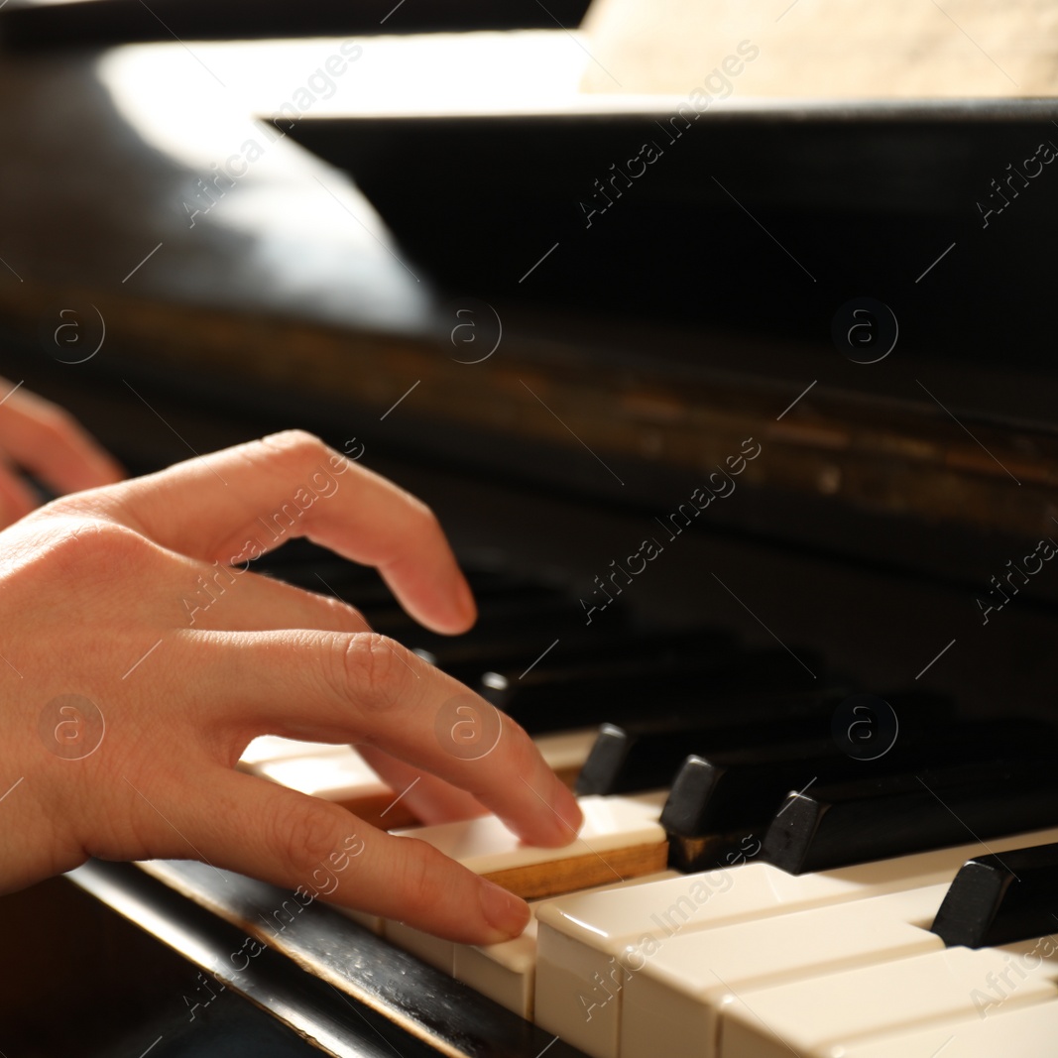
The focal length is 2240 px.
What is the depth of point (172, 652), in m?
0.375
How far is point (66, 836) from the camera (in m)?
0.377
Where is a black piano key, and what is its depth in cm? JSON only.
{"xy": [827, 762], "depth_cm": 40.3}
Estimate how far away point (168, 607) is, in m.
0.386
